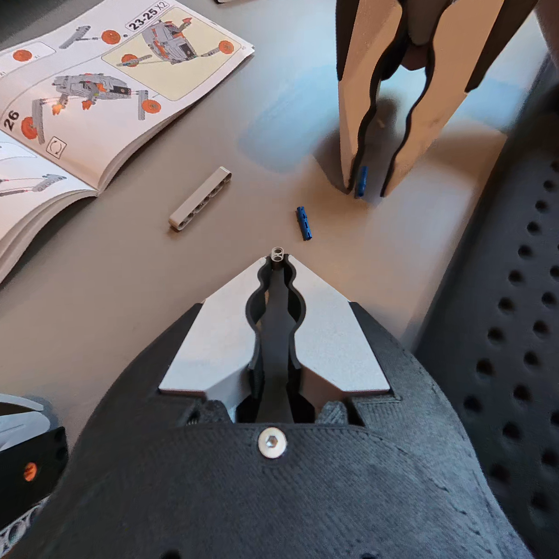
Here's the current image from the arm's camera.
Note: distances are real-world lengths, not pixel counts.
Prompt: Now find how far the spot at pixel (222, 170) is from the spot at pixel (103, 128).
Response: 8.1 cm

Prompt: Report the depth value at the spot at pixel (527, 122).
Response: 20.1 cm

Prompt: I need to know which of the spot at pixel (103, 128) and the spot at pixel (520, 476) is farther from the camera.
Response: the spot at pixel (103, 128)

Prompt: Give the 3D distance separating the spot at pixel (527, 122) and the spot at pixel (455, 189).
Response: 9.4 cm

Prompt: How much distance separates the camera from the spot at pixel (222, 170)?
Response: 16.3 cm

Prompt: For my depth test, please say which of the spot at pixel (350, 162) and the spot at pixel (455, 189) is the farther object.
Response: the spot at pixel (455, 189)

